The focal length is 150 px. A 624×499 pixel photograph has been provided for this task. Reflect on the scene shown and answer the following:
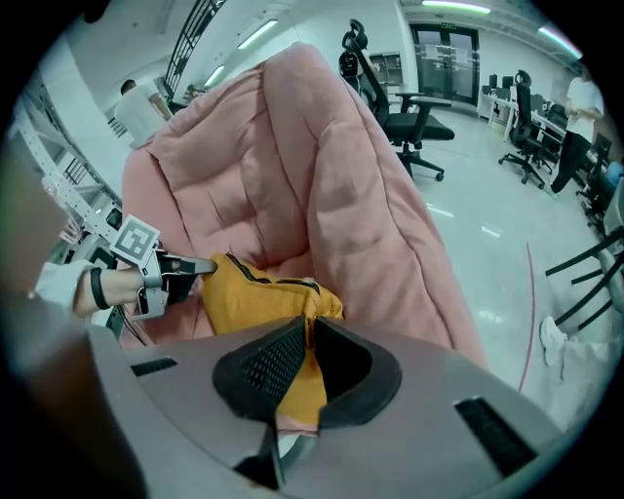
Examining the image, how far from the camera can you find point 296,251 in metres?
0.35

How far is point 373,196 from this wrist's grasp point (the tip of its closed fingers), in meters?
0.13

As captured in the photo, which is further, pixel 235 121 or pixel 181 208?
pixel 181 208

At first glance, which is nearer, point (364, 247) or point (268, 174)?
point (364, 247)

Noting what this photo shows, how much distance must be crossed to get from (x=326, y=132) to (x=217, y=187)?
0.31 m

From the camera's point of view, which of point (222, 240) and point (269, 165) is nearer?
point (269, 165)

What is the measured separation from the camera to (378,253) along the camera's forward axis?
14.2 cm

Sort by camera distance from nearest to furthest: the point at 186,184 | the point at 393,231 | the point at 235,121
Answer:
the point at 393,231 < the point at 235,121 < the point at 186,184

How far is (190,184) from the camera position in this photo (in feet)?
1.03

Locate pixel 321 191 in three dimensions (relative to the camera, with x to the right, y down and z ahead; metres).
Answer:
(0.011, -0.070, 0.182)

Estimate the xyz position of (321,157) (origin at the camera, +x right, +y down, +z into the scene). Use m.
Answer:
(0.012, -0.121, 0.182)

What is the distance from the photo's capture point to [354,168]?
15.3cm

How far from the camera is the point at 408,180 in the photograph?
0.451ft

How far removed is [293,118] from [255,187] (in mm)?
172

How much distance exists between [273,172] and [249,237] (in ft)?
0.56

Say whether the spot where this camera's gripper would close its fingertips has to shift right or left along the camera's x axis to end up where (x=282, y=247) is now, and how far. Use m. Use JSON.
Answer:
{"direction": "left", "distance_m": 0.066}

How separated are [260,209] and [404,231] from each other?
310mm

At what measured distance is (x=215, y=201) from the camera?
33.5 centimetres

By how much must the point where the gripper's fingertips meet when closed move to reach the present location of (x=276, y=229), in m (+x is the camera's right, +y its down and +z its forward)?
(-0.079, -0.093, 0.235)

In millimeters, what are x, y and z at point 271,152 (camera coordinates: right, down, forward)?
(-93, -212, 294)

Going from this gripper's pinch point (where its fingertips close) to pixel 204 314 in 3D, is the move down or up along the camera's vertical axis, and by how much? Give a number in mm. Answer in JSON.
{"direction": "down", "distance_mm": 123}

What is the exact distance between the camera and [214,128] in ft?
0.81

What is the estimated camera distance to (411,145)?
1.04 meters

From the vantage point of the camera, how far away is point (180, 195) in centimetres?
31.8

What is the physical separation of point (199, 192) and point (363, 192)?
41.0cm

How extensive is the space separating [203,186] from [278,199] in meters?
0.22

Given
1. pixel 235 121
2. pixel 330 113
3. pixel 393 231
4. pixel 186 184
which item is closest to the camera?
pixel 393 231
